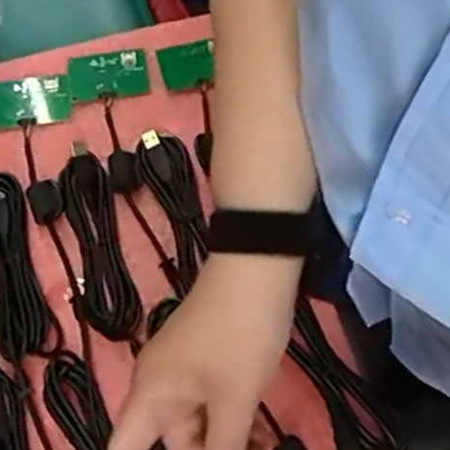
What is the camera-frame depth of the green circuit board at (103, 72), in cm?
60.9
